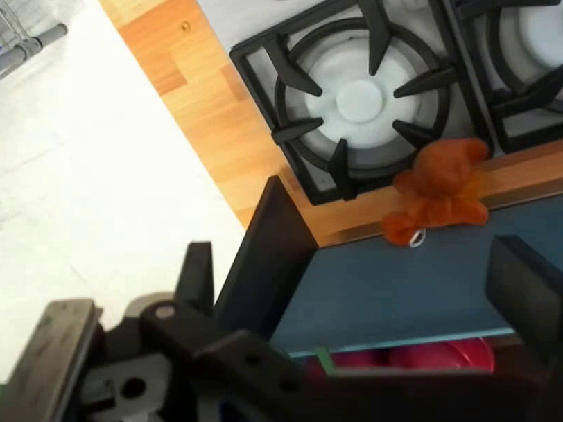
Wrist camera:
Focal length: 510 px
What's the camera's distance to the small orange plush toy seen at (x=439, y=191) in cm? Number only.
31.3
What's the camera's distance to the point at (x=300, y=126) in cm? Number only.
35.4
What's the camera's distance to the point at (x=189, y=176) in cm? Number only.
120.5
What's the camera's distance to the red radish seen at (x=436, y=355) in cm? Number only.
28.1
